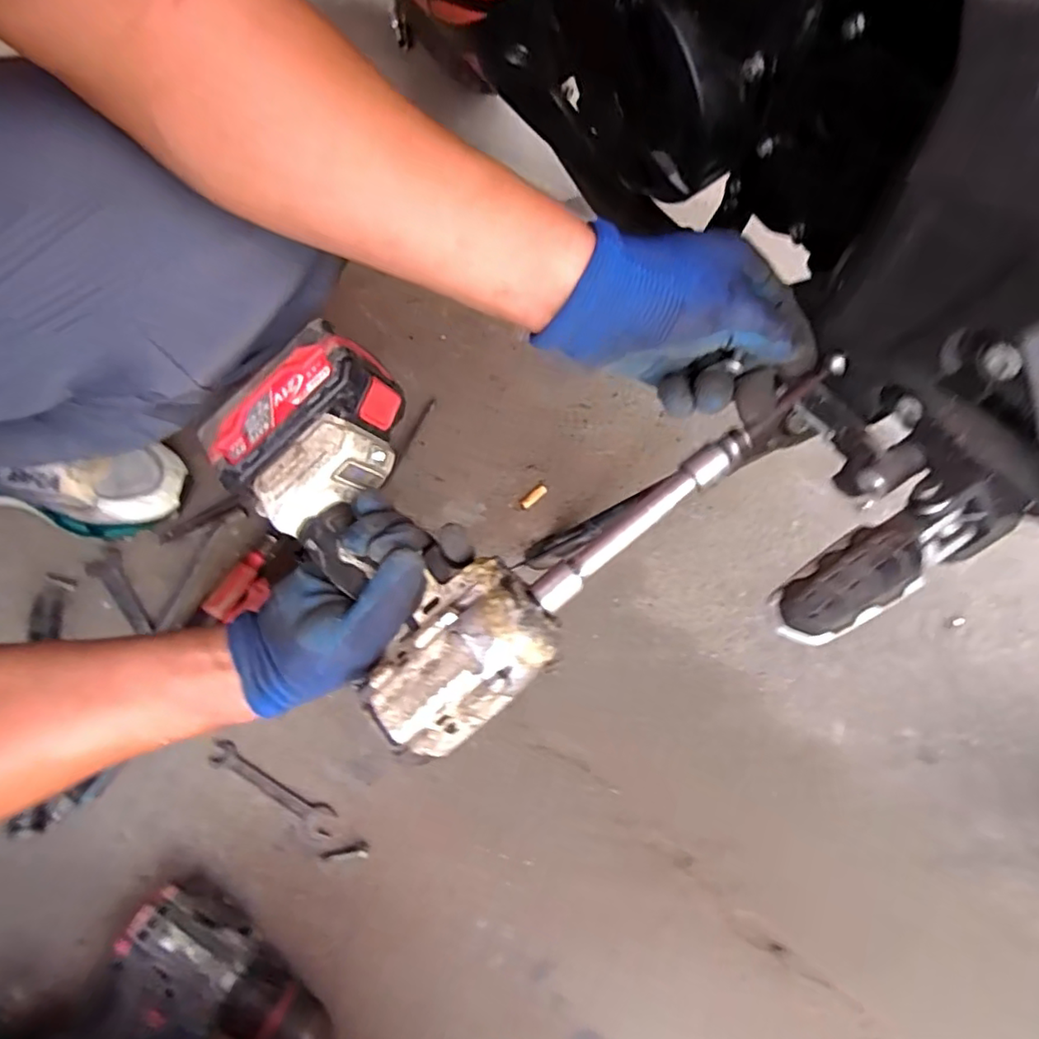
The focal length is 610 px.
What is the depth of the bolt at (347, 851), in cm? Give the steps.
Edge pixels: (319, 854), (369, 849)
Real size across the line of sight ≈ 3.9 cm
Size in pixels = √((369 − 319)² + (854 − 849)²) = 50 px
Distance from the camera = focal length × real size ÷ size in pixels = 610 × 3.9 ÷ 50 = 47.6 cm
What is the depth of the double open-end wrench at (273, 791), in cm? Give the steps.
Edge pixels: (215, 741), (334, 833)
Real size across the line of sight ≈ 11.8 cm
Size in pixels = √((334 − 215)² + (833 − 741)²) = 150 px
Distance from the camera = focal length × real size ÷ size in pixels = 610 × 11.8 ÷ 150 = 48.0 cm
